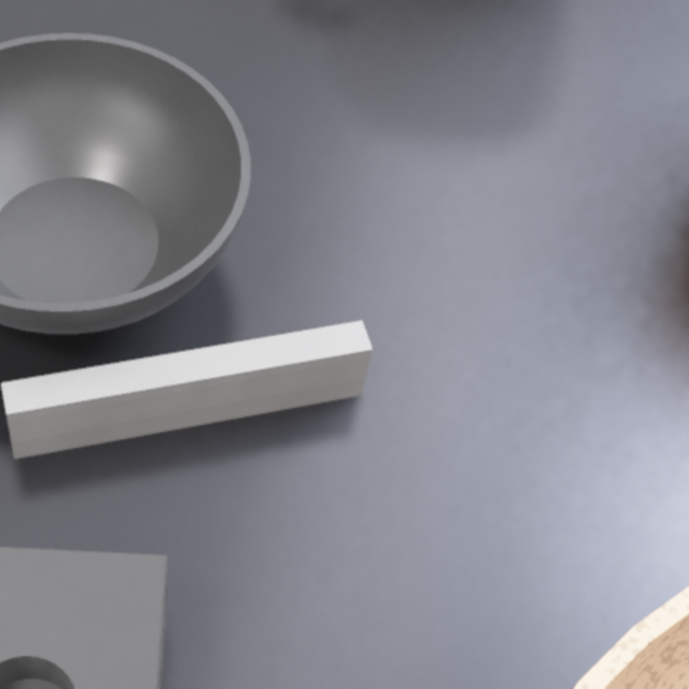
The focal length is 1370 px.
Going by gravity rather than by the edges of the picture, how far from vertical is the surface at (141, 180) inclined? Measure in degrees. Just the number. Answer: 53
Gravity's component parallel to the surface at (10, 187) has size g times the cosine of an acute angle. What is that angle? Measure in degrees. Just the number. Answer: 53
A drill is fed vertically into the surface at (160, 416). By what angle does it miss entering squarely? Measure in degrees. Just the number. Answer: 90
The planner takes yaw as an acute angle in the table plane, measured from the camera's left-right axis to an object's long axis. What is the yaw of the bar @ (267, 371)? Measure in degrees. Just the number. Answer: 16
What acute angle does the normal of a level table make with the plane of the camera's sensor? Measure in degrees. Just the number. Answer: 55
